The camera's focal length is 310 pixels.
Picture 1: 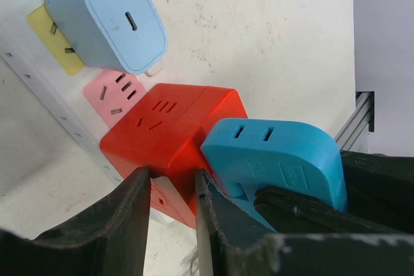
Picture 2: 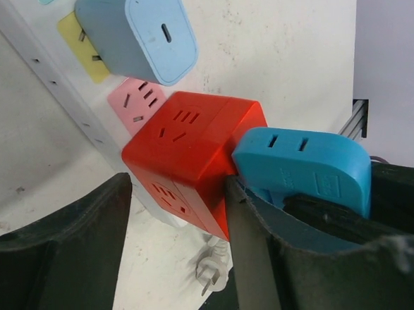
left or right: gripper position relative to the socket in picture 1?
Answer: right
